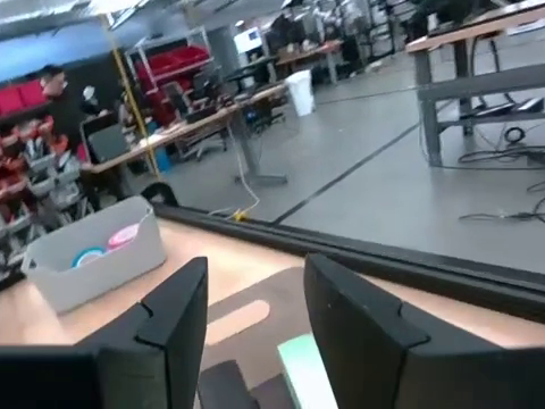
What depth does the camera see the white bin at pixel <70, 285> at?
0.501 meters
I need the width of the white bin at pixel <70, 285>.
0.178 meters
